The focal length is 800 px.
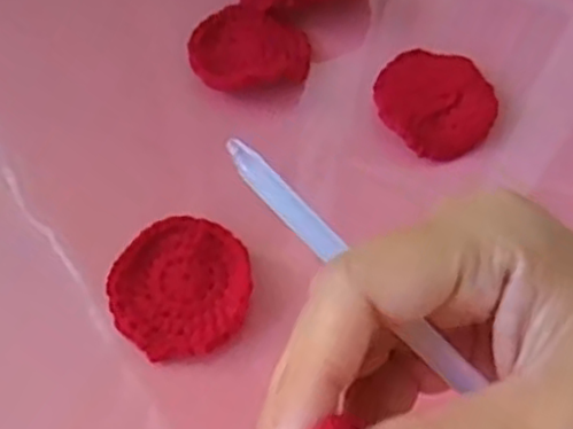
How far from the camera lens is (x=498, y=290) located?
0.18 meters

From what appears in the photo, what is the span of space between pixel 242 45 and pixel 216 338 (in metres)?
0.13

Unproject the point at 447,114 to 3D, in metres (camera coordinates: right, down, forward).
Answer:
(0.064, -0.040, 0.319)

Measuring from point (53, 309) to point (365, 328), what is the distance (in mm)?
913

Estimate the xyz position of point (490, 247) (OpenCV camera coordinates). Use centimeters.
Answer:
(4.6, 0.7, 18.1)

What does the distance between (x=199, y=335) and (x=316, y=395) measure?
0.380 ft

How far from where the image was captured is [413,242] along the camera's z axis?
0.601 feet

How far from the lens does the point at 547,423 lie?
0.563 ft

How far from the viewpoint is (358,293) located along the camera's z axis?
0.17 m

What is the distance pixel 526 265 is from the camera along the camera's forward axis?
18.1cm

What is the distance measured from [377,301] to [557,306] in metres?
0.04

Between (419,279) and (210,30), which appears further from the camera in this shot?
(210,30)

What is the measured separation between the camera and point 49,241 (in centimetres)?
101.4

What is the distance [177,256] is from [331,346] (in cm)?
13.1

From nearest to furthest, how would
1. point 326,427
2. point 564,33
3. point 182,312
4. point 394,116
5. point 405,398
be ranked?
point 326,427 < point 405,398 < point 182,312 < point 394,116 < point 564,33

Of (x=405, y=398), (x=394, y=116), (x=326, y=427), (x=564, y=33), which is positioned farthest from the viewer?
(x=564, y=33)

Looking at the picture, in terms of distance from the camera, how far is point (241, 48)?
13.12 inches

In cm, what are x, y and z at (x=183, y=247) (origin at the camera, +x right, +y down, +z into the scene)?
(-3.8, 1.2, 29.4)

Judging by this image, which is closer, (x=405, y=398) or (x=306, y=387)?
(x=306, y=387)

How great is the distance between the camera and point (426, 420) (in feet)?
0.57

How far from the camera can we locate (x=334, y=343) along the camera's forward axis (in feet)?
0.56

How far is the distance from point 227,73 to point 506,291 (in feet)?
0.57
